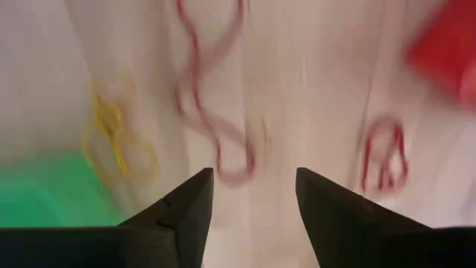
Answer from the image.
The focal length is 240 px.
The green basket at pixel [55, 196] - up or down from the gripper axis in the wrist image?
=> Down.
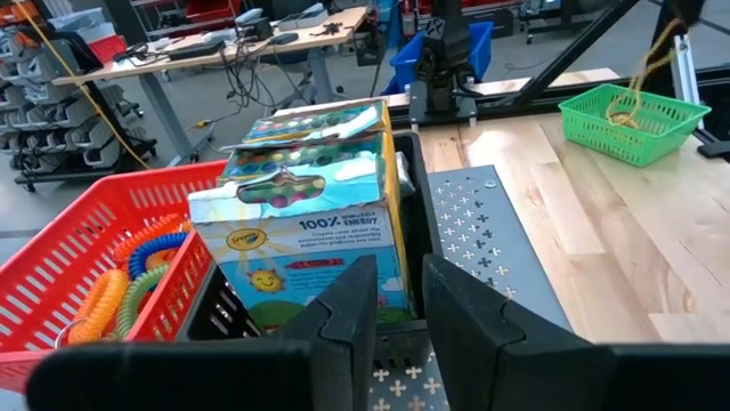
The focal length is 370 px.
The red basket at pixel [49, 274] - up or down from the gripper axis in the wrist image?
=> Down.
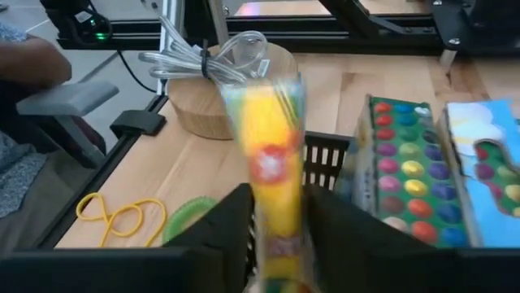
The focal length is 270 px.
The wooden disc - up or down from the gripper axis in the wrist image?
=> Up.
